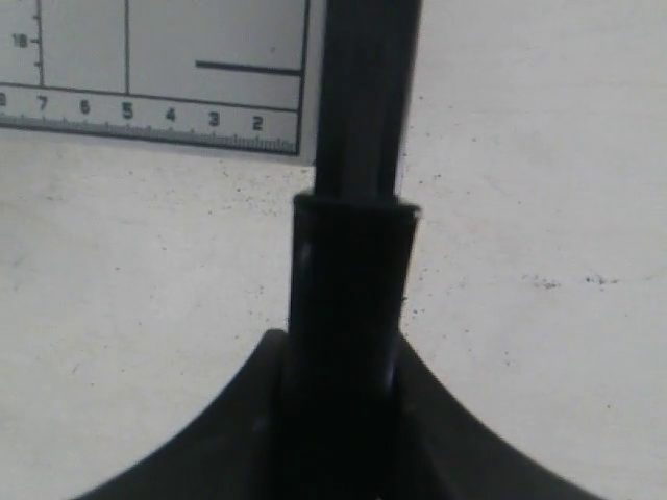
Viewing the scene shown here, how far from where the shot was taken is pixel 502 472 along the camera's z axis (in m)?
0.065

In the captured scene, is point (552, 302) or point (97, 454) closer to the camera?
point (552, 302)

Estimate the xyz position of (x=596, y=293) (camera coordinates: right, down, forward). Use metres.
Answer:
(0.077, 0.019, 0.150)

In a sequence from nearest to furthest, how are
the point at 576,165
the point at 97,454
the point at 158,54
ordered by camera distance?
the point at 158,54 < the point at 576,165 < the point at 97,454

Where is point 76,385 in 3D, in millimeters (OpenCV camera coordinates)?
(-87, 54, 177)

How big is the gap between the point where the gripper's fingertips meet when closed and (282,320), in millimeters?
45

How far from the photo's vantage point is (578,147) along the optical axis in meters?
0.141

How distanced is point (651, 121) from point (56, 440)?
21.5 centimetres

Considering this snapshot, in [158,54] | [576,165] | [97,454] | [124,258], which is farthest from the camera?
[97,454]

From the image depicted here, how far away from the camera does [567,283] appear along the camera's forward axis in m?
0.150

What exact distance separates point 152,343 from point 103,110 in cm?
8.5

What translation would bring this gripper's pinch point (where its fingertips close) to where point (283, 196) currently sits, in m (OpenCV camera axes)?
(-0.014, -0.041, 0.033)

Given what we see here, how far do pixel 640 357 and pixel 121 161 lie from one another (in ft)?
0.542

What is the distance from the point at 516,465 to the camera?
0.067 meters

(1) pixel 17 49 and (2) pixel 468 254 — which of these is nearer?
(1) pixel 17 49

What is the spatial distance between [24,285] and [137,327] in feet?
0.128

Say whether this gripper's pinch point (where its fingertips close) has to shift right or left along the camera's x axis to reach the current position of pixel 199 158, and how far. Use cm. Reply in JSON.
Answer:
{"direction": "left", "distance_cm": 3.9}

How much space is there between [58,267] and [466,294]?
5.07 inches

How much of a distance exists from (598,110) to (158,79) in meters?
0.112

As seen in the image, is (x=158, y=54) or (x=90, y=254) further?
(x=90, y=254)

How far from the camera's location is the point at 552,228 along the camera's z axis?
0.147m

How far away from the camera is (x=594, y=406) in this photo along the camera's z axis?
15.9 cm

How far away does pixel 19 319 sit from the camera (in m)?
0.173

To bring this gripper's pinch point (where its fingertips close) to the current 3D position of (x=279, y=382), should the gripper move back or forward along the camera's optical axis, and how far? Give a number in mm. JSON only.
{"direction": "back", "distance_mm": 29}

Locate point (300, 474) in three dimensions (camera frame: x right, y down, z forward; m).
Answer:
(-0.004, 0.032, 0.066)

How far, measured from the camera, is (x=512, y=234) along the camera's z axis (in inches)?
5.85

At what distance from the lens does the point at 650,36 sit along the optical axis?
0.435ft
